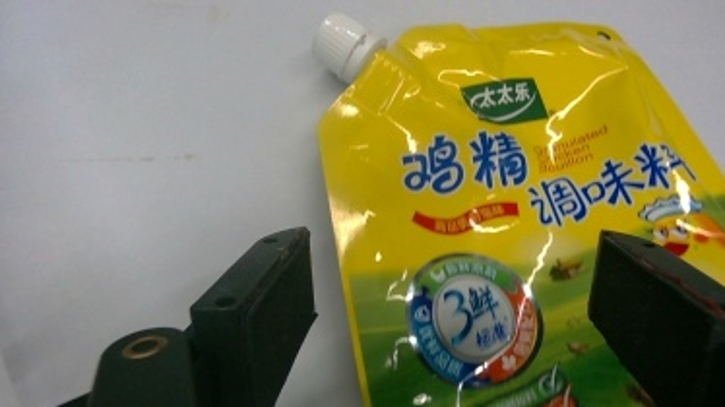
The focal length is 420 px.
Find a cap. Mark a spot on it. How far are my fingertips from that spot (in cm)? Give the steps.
Where the fingertips would meet: at (446, 260), depth: about 11.4 cm
Cap: at (346, 43), depth: about 15.1 cm
Forward = object depth - fingertip depth = 15.1 - 11.4 = 3.7 cm
Right of the fingertips: about -3.3 cm
Down from the fingertips: about -7.6 cm
Total distance = sqrt(forward^2 + right^2 + down^2) = sqrt(3.7^2 + (-3.3)^2 + (-7.6)^2) = 9.1 cm
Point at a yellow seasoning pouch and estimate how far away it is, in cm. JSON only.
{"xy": [508, 142], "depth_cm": 15.6}
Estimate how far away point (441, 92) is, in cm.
15.9
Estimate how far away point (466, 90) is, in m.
0.163
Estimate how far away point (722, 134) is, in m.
0.184
